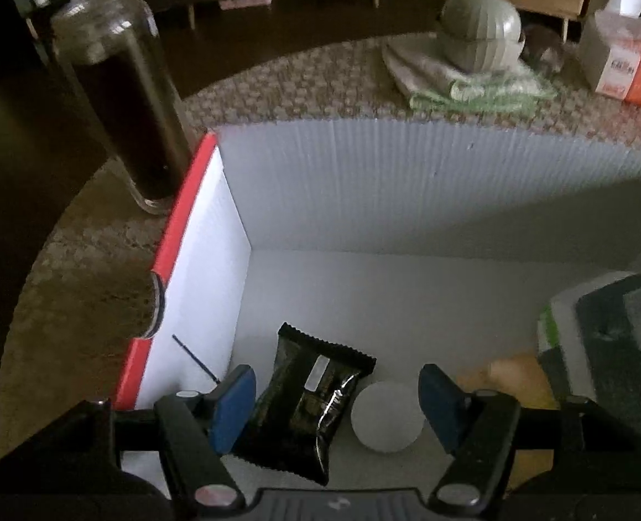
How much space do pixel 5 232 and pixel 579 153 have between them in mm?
1505

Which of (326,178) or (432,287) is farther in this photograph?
(432,287)

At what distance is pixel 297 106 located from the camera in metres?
0.37

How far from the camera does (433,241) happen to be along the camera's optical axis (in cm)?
25.0

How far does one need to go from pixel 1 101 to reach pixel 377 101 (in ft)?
7.58

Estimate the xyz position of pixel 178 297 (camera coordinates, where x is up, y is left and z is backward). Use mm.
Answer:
(-15, 60, -169)

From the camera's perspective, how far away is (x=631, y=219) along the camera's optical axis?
201 mm

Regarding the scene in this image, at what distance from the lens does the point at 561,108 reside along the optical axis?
1.150 ft

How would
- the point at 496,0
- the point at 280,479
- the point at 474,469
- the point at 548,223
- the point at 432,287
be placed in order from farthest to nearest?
the point at 496,0 > the point at 432,287 > the point at 548,223 > the point at 280,479 > the point at 474,469

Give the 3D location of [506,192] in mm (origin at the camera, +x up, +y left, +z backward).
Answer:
(37, -101, -208)

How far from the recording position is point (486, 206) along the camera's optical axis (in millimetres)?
219

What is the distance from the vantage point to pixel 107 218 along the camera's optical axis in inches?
12.63

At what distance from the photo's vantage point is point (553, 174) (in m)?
0.19

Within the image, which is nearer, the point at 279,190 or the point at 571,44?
the point at 279,190

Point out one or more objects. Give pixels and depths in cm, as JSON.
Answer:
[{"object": "black foil snack packet", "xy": [306, 409], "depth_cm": 19.5}, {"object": "small white round lid", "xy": [386, 418], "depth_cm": 20.1}]

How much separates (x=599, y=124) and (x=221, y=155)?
1.203 ft

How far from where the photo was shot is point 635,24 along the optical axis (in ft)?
0.99

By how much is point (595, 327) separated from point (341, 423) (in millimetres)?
151
